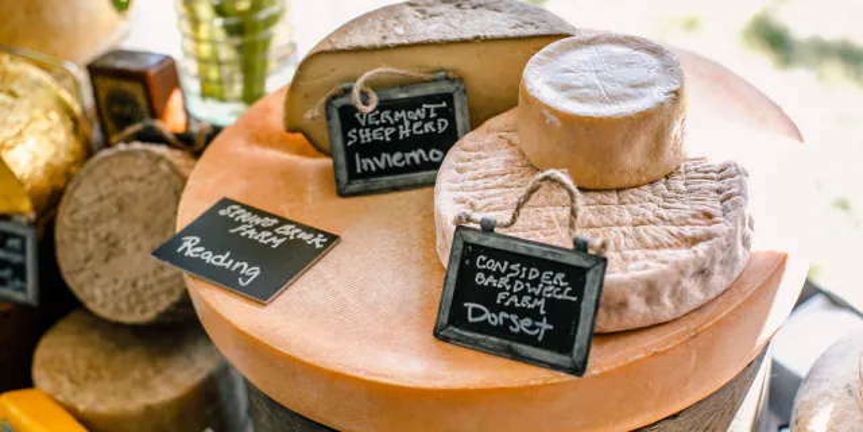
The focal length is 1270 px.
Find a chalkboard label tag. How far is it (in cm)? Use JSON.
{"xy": [246, 249], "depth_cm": 73.9}
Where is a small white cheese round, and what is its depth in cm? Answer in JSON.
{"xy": [603, 110], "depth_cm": 68.3}
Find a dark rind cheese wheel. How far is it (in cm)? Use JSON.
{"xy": [124, 234], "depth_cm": 91.2}
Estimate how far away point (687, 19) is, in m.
1.08
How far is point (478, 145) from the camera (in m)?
0.76
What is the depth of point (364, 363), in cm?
65.4
